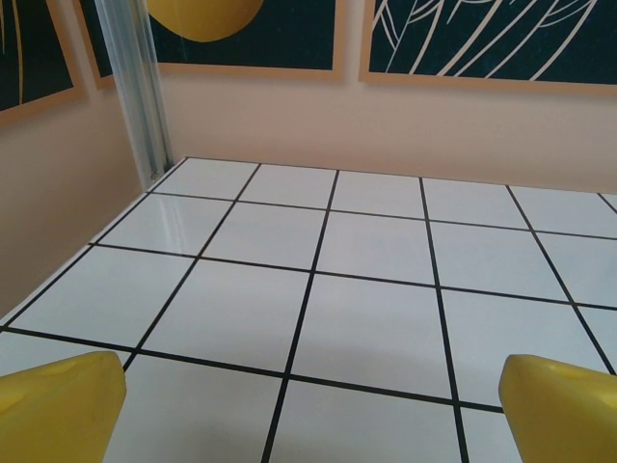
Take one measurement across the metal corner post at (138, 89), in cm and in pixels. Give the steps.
True size ≈ 5.0 cm
Edge pixels: (118, 95), (159, 85)
Size in the image = sqrt((159 - 118)^2 + (95 - 85)^2) = 42 px
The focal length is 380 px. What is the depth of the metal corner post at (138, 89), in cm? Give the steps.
Depth = focal length * true size / size in the image = 380 * 5.0 / 42 = 45.2 cm
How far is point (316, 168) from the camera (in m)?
0.48
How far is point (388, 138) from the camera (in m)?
0.47
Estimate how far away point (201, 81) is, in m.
0.47
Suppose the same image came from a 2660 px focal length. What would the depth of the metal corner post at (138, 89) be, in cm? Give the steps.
Depth = focal length * true size / size in the image = 2660 * 5.0 / 42 = 316.7 cm
